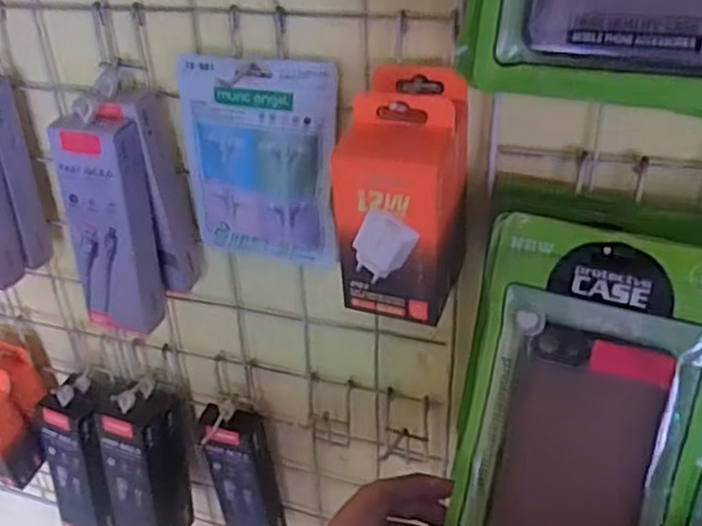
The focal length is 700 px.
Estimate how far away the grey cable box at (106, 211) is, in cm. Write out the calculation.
Endpoints: (89, 120), (132, 333)
True size: about 14.8 cm
Size in the image = sqrt((132 - 89)^2 + (333 - 120)^2) = 217 px
Distance = focal length * true size / size in the image = 700 * 14.8 / 217 = 47.7 cm
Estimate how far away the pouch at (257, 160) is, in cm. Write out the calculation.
Endpoints: (259, 59), (259, 255)
True size: about 12.9 cm
Size in the image = 255 - 59 = 196 px
Distance = focal length * true size / size in the image = 700 * 12.9 / 196 = 46.1 cm
